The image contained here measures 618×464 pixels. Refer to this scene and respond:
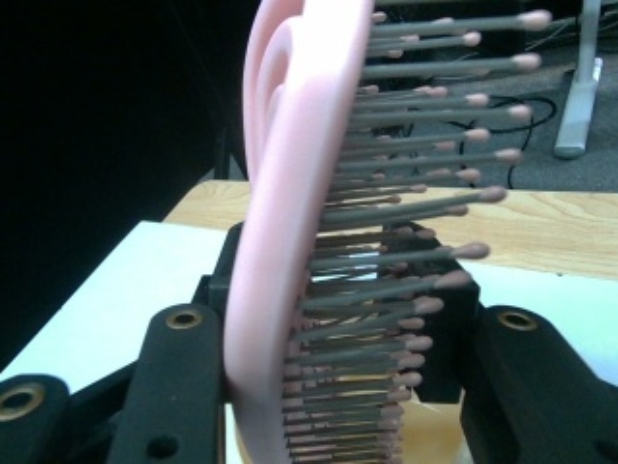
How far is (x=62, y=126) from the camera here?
986 mm

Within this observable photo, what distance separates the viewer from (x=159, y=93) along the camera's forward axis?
120.8 centimetres

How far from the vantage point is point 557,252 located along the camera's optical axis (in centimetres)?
28.7

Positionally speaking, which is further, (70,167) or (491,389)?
(70,167)

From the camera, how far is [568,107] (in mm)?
1259

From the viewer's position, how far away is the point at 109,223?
1125mm

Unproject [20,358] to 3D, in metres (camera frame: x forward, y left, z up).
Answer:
(0.360, 0.260, -0.114)

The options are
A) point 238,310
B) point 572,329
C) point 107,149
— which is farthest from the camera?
point 107,149

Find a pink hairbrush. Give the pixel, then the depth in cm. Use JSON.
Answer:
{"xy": [300, 215], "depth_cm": 5.7}

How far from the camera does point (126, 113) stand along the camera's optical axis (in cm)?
112.8

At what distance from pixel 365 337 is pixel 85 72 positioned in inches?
46.30

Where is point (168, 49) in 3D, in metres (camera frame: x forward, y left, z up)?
(1.212, 0.415, 0.539)

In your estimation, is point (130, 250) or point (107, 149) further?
point (107, 149)

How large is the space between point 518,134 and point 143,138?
1112 millimetres

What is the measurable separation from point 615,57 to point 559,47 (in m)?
0.20

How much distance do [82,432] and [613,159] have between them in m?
1.33

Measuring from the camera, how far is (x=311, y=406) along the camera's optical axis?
0.08m

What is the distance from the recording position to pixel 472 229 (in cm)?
32.2
